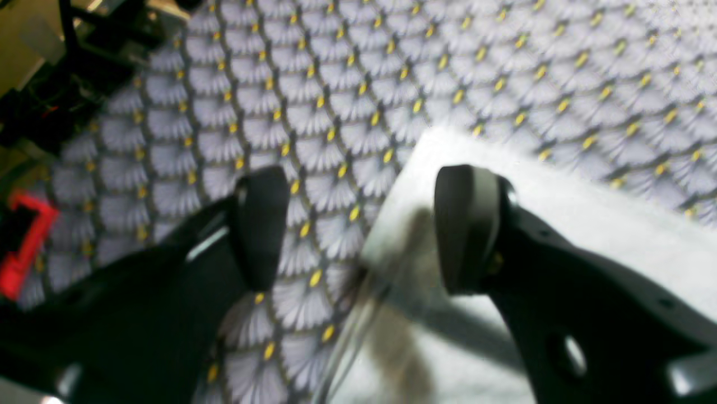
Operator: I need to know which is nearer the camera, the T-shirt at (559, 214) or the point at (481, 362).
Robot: the point at (481, 362)
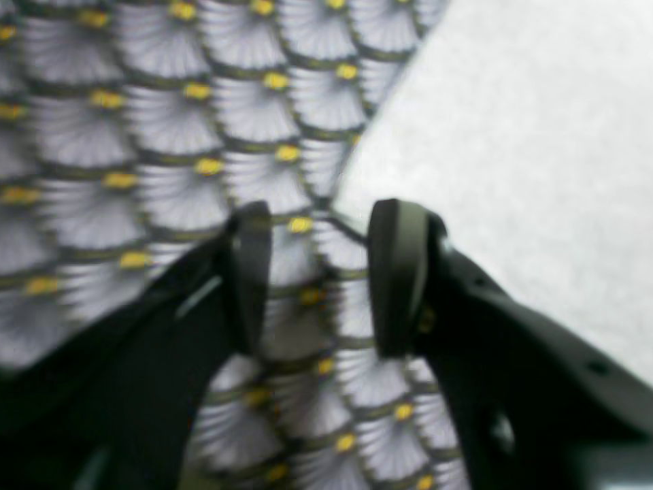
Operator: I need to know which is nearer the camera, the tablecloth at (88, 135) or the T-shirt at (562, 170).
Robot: the tablecloth
